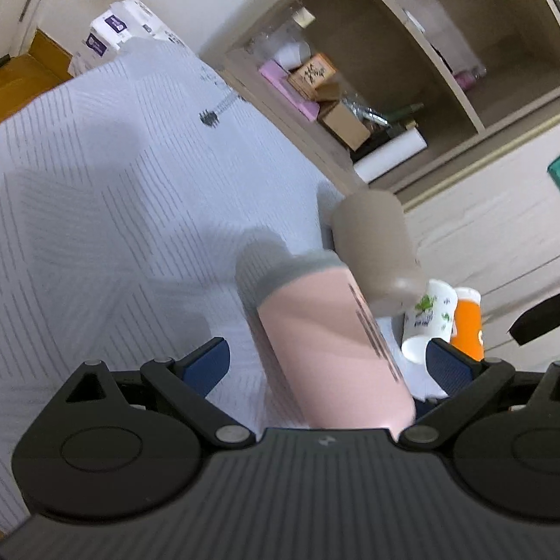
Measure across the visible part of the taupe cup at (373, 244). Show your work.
Physical size ≈ 11.8 cm
Opposite edges: (355, 193), (399, 314)
Apparent size = √((399 - 355)² + (314 - 193)²) = 129 px
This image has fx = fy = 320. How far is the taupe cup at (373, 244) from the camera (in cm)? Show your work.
Distance = focal length × physical size / apparent size = 320 × 11.8 / 129 = 29.3 cm
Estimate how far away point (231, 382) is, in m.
0.16
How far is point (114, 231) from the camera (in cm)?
14.3
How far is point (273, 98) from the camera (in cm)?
58.7
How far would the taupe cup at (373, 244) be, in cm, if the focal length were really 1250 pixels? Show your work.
Distance = focal length × physical size / apparent size = 1250 × 11.8 / 129 = 114.3 cm
